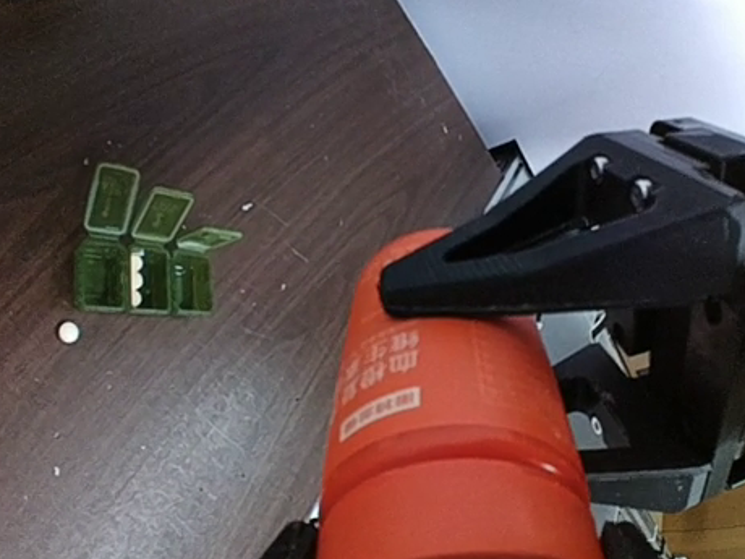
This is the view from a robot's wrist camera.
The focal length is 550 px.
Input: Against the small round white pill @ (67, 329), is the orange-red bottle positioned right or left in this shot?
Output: right
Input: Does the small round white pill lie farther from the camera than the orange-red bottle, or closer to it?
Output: farther
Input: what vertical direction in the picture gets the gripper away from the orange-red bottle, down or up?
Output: down
